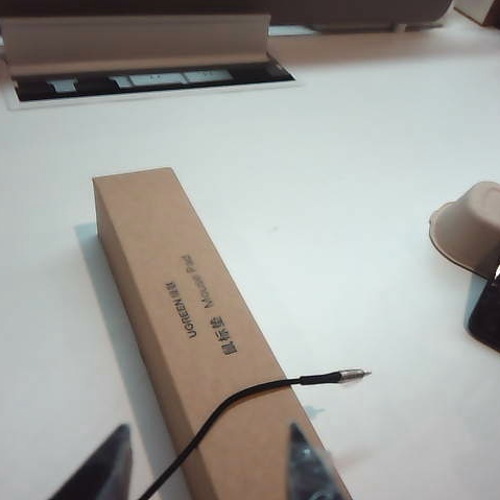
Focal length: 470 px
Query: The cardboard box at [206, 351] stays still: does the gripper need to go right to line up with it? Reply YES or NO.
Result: NO
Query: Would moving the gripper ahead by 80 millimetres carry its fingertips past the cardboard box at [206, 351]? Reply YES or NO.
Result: NO
